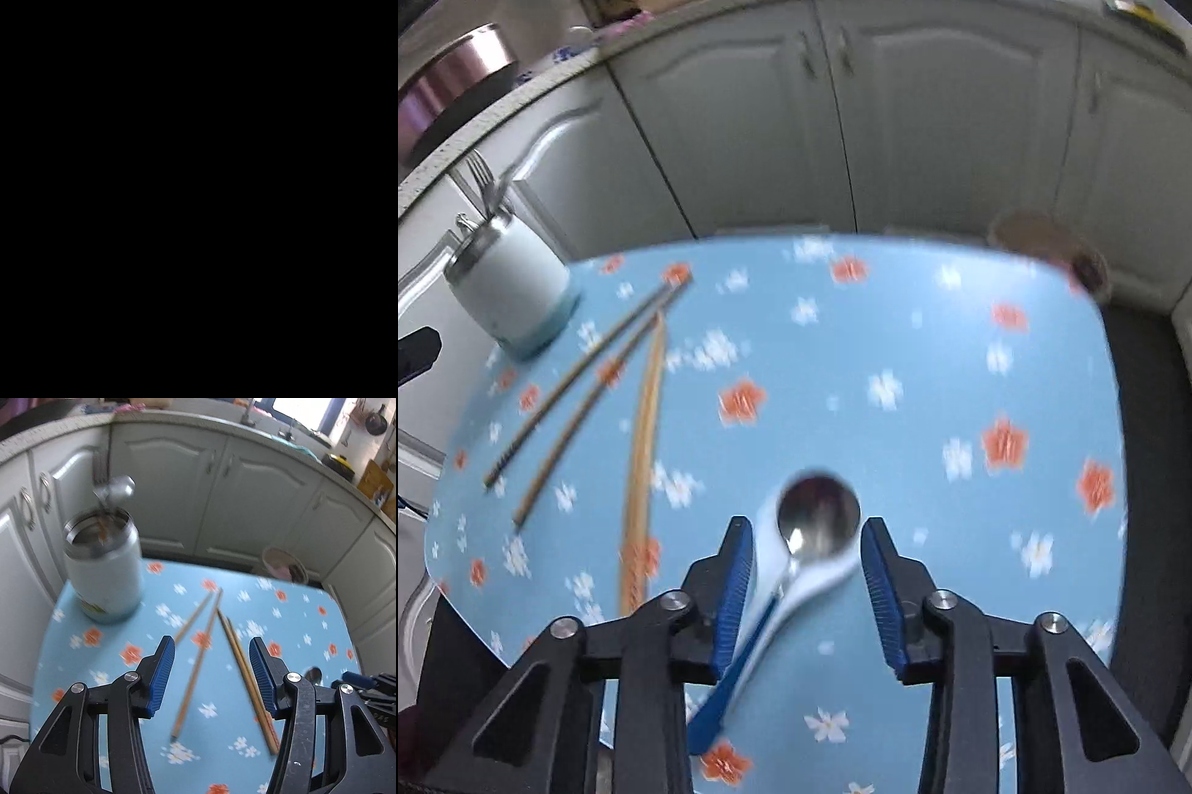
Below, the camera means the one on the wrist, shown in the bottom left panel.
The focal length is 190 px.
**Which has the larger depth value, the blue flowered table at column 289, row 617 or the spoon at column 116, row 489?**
The blue flowered table is the more distant one.

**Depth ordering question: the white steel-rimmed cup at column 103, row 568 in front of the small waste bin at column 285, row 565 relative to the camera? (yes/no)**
Yes.

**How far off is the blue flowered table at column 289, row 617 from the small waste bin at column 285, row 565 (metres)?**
The distance is about 0.711 metres.

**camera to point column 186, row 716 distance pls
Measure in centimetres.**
Point column 186, row 716 sits about 19.5 centimetres away.

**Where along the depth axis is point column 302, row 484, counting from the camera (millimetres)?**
Around 625 millimetres.

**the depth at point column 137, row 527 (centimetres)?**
About 86.4 centimetres from the camera.

